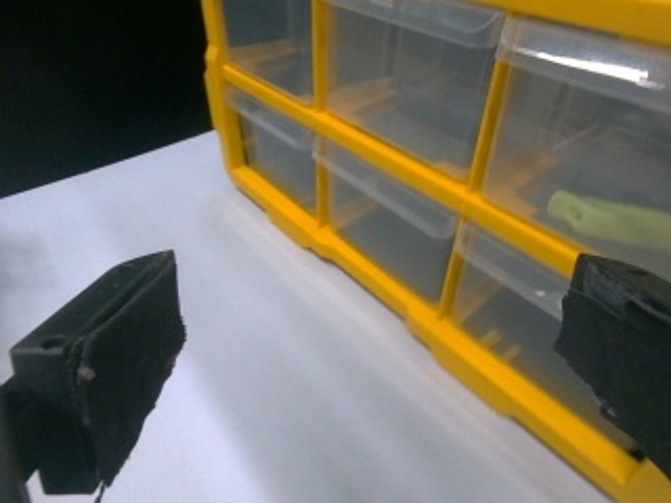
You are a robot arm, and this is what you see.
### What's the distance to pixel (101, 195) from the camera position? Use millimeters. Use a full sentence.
The camera is separated from pixel (101, 195) by 431 millimeters.

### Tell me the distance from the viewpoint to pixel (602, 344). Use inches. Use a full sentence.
The estimated depth of pixel (602, 344) from the camera is 3.4 inches.

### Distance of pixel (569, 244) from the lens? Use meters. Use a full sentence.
From the lens, pixel (569, 244) is about 0.195 meters away.

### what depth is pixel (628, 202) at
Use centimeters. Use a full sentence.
Pixel (628, 202) is at a depth of 16.9 centimeters.

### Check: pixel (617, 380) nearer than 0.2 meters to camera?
yes

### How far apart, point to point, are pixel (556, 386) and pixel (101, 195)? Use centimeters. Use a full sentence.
The estimated distance from pixel (101, 195) to pixel (556, 386) is 41.0 centimeters.

